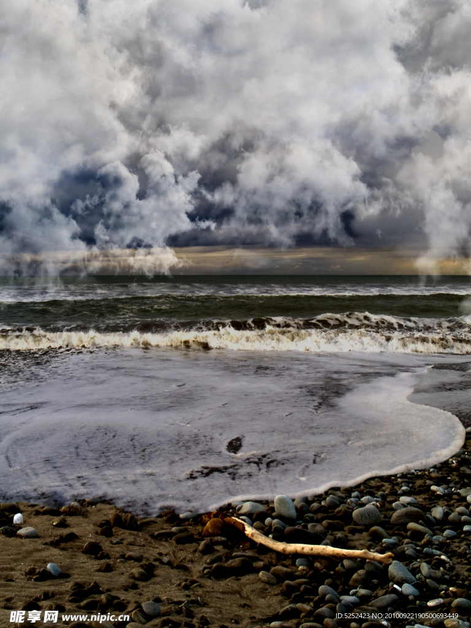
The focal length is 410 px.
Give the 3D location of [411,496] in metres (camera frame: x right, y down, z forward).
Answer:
(1.62, 1.68, 3.75)

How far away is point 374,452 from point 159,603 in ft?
10.4

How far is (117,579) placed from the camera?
2.55 meters

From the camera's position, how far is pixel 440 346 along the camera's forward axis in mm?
12508

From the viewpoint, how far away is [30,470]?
14.3 feet

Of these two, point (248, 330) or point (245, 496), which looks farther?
point (248, 330)

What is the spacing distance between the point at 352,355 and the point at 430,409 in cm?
521

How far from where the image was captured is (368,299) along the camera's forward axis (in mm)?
31609

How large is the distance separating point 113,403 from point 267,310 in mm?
18067

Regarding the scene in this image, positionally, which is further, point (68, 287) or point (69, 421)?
point (68, 287)

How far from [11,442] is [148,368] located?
15.3 feet

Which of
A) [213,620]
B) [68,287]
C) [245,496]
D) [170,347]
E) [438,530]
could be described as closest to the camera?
[213,620]

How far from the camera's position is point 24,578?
2.46 metres

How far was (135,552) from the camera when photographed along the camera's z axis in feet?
9.57

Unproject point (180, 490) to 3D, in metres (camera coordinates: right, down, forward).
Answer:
(-0.53, 1.70, 3.91)

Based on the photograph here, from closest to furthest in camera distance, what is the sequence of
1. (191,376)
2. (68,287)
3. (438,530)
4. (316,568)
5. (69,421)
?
1. (316,568)
2. (438,530)
3. (69,421)
4. (191,376)
5. (68,287)

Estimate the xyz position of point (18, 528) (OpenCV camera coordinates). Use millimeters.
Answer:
(-1700, 1681, 3178)

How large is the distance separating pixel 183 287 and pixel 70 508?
41207mm

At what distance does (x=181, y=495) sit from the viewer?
12.6 ft

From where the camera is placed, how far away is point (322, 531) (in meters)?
3.14

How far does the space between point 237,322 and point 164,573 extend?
15.8 meters

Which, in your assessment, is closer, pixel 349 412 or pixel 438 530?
pixel 438 530

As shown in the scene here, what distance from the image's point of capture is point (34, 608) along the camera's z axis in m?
2.15
